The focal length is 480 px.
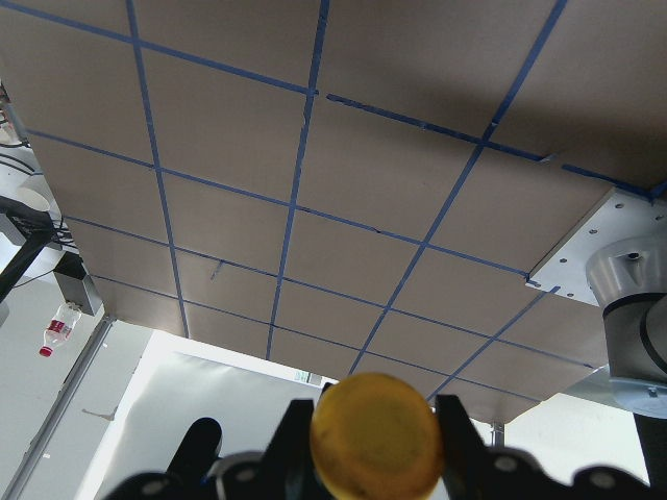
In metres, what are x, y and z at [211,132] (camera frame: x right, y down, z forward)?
(-0.190, -0.179, 0.741)

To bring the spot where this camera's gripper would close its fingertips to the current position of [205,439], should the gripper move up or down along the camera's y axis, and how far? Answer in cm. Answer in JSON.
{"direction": "down", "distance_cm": 6.1}

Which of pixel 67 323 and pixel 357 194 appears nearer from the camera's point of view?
pixel 357 194

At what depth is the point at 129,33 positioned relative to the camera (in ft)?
2.067

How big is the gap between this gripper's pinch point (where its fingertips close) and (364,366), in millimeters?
1175

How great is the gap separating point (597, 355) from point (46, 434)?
4.292 ft

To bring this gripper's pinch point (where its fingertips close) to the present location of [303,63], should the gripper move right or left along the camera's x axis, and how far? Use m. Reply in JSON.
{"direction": "left", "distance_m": 0.052}

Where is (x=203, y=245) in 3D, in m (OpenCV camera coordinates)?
(-0.272, -0.010, 1.000)

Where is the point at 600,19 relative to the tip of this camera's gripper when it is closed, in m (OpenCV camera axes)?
(0.261, -0.295, 0.335)

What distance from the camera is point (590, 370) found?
1069 mm

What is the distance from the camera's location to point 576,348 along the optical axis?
100.8 centimetres

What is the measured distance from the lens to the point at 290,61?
61.4 centimetres

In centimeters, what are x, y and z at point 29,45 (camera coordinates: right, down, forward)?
(-43.2, -29.0, 68.0)

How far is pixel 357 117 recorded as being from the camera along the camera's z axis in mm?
659

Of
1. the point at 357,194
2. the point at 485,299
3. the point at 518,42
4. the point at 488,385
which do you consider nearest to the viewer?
the point at 518,42

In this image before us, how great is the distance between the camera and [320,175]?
0.763 m

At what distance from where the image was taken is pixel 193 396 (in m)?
2.404

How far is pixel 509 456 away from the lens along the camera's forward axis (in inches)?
4.47

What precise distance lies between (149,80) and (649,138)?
0.662m

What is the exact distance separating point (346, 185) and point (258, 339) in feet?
2.239

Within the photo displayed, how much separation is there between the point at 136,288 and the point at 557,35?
1073 mm

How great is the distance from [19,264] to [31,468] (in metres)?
0.500

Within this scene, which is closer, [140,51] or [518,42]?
[518,42]

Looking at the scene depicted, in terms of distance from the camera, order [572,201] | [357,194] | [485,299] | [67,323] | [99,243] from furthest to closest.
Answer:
[67,323] → [99,243] → [485,299] → [357,194] → [572,201]

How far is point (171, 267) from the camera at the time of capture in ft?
3.613

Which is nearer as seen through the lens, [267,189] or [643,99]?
[643,99]

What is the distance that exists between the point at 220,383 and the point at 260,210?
1808 millimetres
